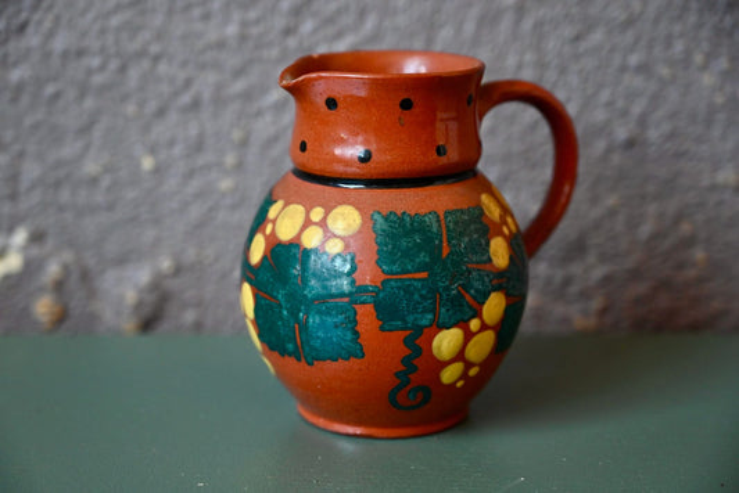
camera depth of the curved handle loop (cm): 62.4
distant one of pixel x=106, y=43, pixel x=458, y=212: pixel x=106, y=43
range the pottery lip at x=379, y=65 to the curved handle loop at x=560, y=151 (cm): 9.0
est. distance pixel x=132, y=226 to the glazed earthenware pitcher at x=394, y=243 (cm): 21.9
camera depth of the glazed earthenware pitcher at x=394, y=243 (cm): 54.8
